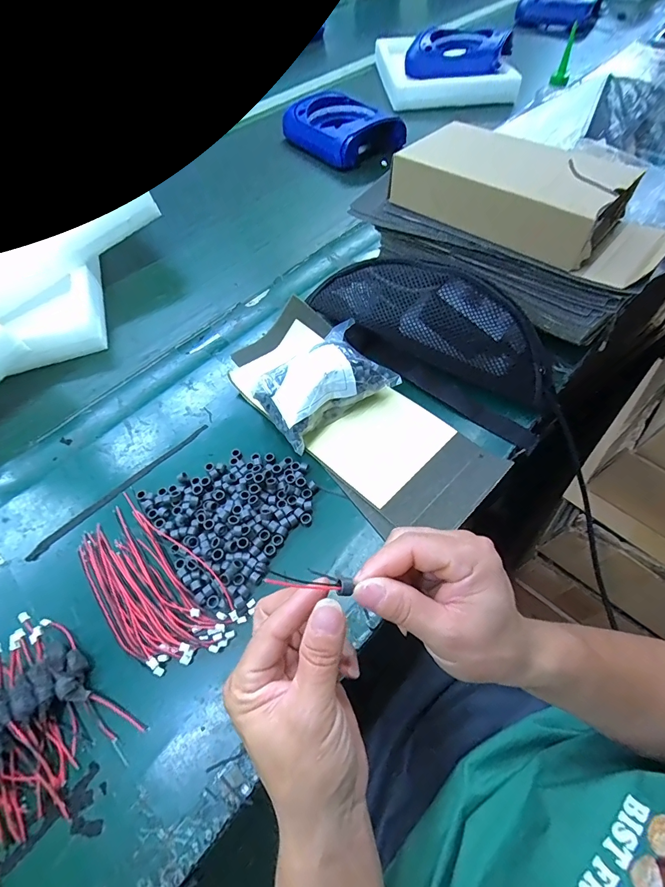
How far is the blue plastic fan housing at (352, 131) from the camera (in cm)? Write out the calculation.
Endpoints: (286, 109), (393, 153)
Actual size: about 23.2 cm
Apparent size = sqrt((393 - 286)^2 + (153 - 109)^2) = 116 px
Focal length: about 400 px
Depth = focal length * actual size / apparent size = 400 * 23.2 / 116 = 80.0 cm
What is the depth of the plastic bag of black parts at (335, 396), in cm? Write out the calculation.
Endpoints: (294, 451), (398, 375)
Actual size: about 13.9 cm
Apparent size = sqrt((398 - 294)^2 + (451 - 375)^2) = 129 px
Depth = focal length * actual size / apparent size = 400 * 13.9 / 129 = 43.1 cm
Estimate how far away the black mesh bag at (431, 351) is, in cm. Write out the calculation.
Endpoints: (331, 276), (555, 416)
Actual size: about 28.9 cm
Apparent size = sqrt((555 - 331)^2 + (416 - 276)^2) = 264 px
Depth = focal length * actual size / apparent size = 400 * 28.9 / 264 = 43.8 cm
